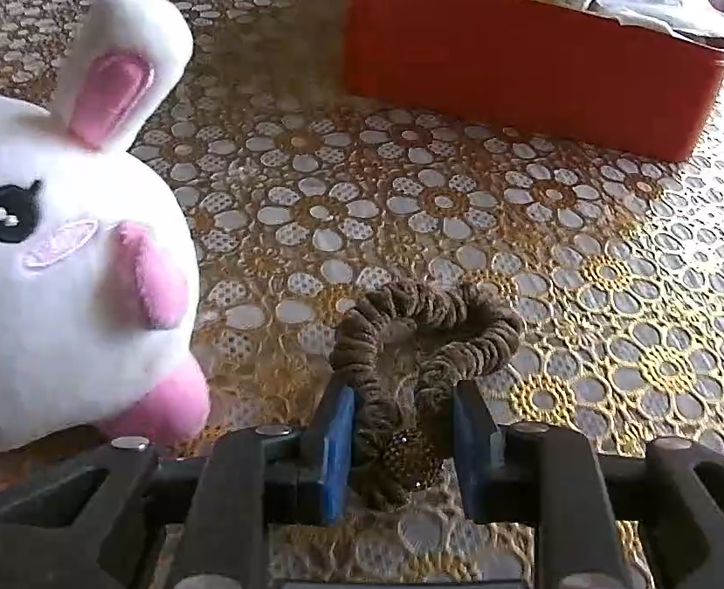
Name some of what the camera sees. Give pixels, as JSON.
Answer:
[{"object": "brown scrunchie", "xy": [421, 350]}]

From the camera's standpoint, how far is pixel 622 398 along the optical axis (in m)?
0.192

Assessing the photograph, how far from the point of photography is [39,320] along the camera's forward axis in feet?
0.373

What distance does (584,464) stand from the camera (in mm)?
88

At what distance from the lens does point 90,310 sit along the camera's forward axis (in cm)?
12.0

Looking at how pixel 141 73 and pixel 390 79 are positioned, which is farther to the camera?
pixel 390 79

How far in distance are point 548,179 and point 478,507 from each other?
0.639ft

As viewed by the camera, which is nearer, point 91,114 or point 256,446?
point 256,446

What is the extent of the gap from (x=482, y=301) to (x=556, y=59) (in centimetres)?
13.9

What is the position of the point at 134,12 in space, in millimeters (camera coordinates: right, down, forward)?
(-43, -51, 108)

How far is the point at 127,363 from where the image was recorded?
130 millimetres

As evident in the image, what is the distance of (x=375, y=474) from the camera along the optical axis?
14.6cm

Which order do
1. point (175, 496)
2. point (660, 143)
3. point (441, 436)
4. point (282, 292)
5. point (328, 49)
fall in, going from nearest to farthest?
point (175, 496), point (441, 436), point (282, 292), point (660, 143), point (328, 49)

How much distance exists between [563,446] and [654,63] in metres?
0.221

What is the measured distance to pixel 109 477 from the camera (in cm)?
8.5

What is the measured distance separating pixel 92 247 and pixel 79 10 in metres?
0.300

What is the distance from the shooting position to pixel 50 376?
0.118m

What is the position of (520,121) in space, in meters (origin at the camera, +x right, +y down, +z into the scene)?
(0.072, -0.079, 0.287)
